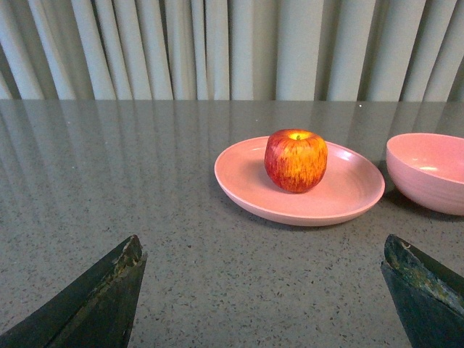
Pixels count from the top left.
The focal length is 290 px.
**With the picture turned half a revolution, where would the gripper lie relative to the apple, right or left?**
right

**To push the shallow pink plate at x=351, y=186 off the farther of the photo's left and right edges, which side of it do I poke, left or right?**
right

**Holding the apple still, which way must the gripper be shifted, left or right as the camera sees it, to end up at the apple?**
right

